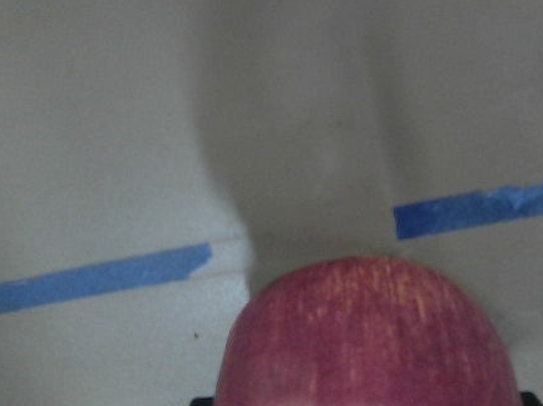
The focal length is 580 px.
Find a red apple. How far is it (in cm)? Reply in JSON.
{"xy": [370, 395], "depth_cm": 11.6}
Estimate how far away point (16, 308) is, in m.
0.17
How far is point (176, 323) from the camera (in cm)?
17.2
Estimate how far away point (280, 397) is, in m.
0.12
